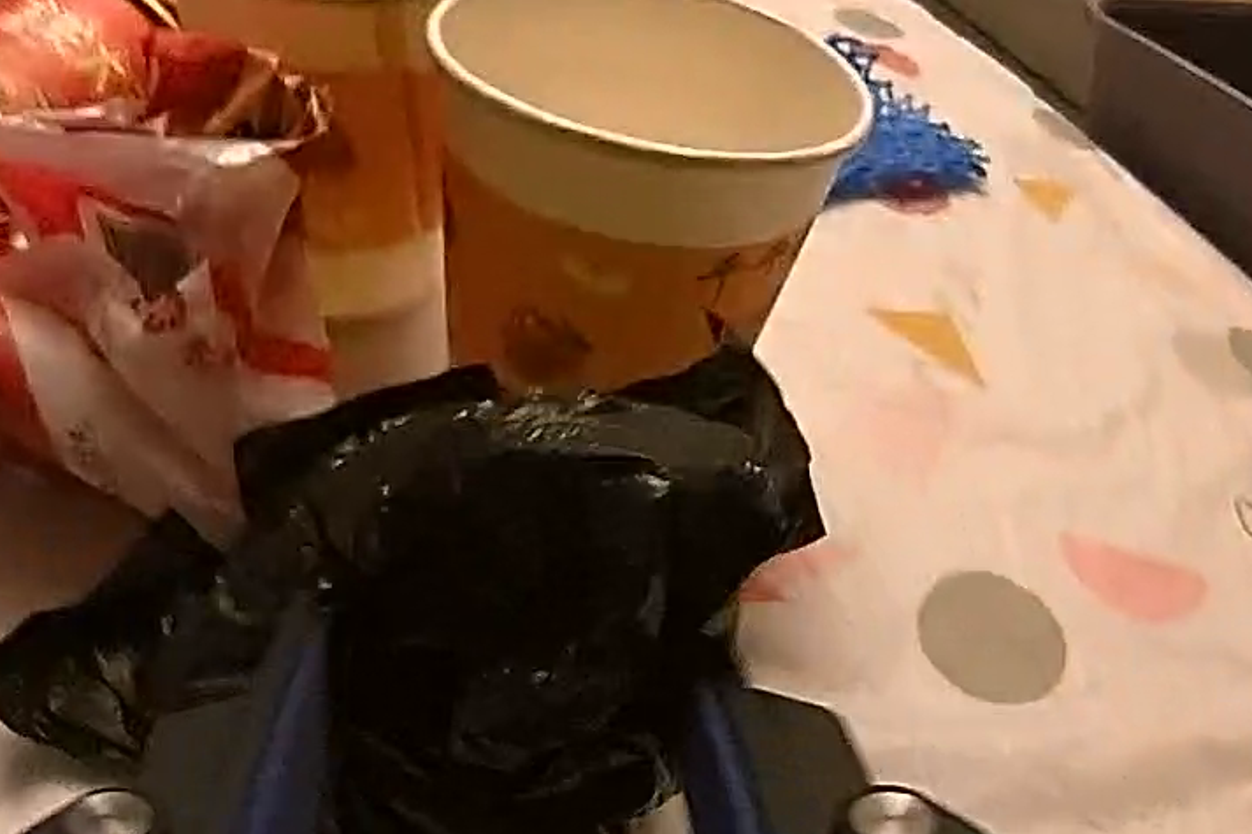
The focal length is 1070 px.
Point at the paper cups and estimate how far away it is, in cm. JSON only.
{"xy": [640, 171], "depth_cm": 14.4}
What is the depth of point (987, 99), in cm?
38.5
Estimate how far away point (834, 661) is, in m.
0.175
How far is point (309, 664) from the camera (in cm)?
10.1
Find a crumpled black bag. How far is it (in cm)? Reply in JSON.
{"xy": [497, 592], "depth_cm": 10.4}
